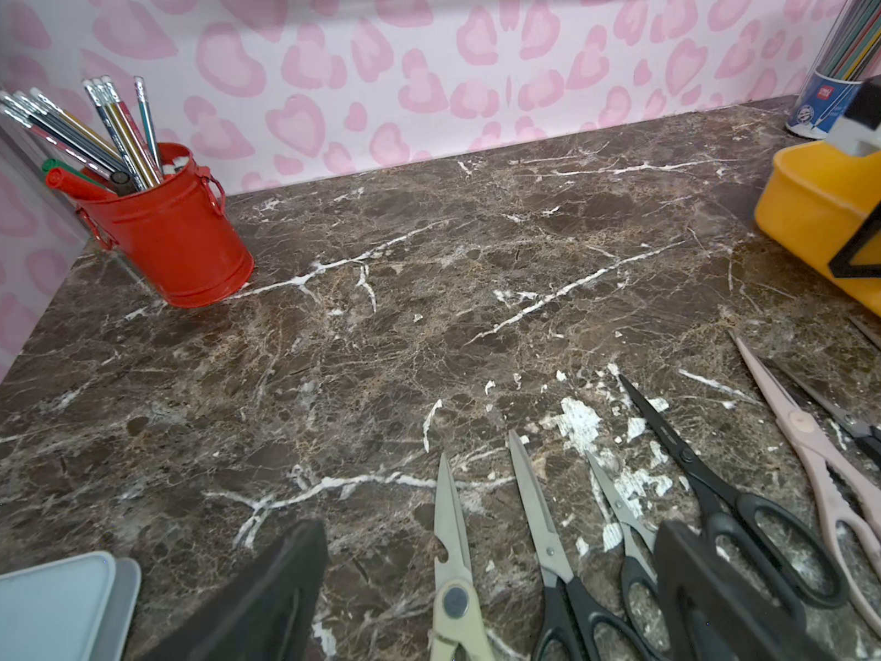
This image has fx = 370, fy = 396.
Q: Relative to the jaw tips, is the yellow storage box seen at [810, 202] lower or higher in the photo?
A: Higher.
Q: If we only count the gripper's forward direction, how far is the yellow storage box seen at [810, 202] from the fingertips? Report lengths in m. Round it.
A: 0.31 m.
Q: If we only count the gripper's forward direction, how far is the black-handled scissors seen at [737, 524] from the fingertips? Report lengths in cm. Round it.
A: 9 cm.
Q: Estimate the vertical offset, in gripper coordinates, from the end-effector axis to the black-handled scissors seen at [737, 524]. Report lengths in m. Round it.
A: 0.12 m down.
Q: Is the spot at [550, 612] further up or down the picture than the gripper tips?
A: Down.
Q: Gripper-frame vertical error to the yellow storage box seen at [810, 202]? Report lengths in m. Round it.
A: 0.03 m up.
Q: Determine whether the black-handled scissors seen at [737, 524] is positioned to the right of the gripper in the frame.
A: Yes.
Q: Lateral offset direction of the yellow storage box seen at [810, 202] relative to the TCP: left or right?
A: Right.
